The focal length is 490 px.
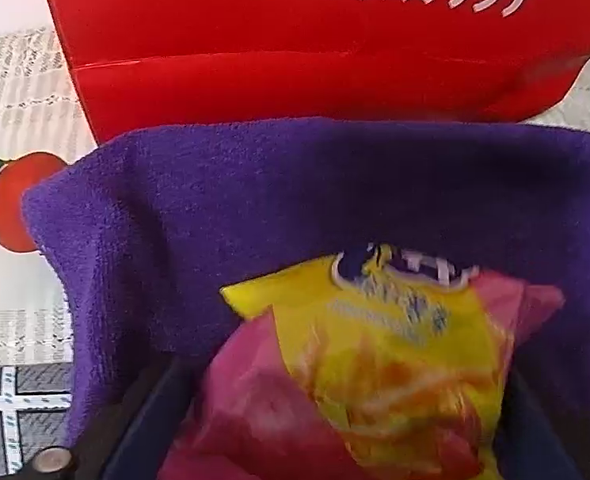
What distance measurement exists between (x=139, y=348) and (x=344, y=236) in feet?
0.262

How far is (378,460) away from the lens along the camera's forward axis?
0.098 metres

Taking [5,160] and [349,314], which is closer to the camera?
[349,314]

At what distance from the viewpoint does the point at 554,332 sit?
0.171m

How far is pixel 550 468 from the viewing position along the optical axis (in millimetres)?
70

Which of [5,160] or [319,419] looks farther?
[5,160]

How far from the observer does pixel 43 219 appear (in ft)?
0.481

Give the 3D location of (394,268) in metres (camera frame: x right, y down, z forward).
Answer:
(0.022, 0.006, 0.105)

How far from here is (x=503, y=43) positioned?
0.539 ft

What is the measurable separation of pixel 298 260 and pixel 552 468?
11.2cm

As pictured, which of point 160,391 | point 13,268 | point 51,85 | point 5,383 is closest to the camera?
point 160,391

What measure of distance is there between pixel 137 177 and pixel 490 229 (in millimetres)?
134

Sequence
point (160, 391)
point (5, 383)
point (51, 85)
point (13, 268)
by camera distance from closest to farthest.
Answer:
point (160, 391) < point (5, 383) < point (13, 268) < point (51, 85)

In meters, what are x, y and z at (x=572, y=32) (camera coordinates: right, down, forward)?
(0.111, -0.086, 0.162)

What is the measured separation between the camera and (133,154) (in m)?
0.153

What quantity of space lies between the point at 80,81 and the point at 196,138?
5.2 cm

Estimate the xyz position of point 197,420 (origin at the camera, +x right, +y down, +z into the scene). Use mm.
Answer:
(-23, 42, 107)

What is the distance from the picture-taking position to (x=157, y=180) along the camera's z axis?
155 mm

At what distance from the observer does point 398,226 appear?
175 millimetres

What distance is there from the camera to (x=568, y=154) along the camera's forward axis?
182 millimetres

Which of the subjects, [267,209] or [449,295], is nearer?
[449,295]

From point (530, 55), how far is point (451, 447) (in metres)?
0.157

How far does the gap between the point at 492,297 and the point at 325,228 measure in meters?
0.075
